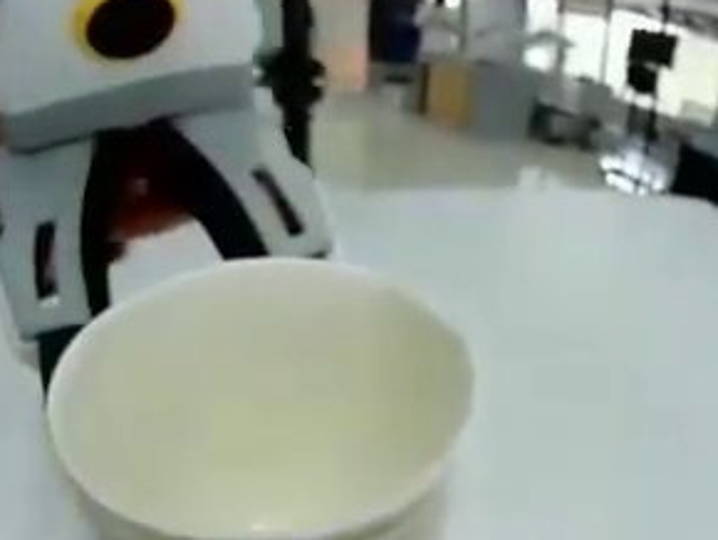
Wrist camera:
(1) How far does the white round table at (x=699, y=461) lie from the point of view of this shot?
(1) 242.2cm (2) 115.3cm (3) 54.9cm (4) 26.1cm
Solution: (4)
(2) How much distance separates the camera from the spot at pixel (x=238, y=229)?
(1) 15.7cm (2) 10.7cm
Solution: (1)
(3) How much distance separates the camera from the spot at pixel (x=345, y=117)?
(1) 548.2cm (2) 299.8cm
Solution: (1)
(4) Of the two, the spot at pixel (x=236, y=33) and the spot at pixel (x=50, y=60), which is closest to the camera?
(1) the spot at pixel (x=50, y=60) (2) the spot at pixel (x=236, y=33)
Solution: (1)
(5) Which object lies further away from the lens, the spot at pixel (x=526, y=132) or the spot at pixel (x=122, y=335)?
(1) the spot at pixel (x=122, y=335) (2) the spot at pixel (x=526, y=132)
Solution: (2)
(6) depth from camera for the spot at pixel (x=491, y=87)
(1) 847.3cm (2) 494.7cm
Solution: (2)
(7) Could you work out the distance between the white round table at (x=699, y=461) and the spot at pixel (x=238, y=229)?
(1) 142.6cm (2) 29.8cm (3) 50.2cm (4) 84.6cm
Solution: (2)
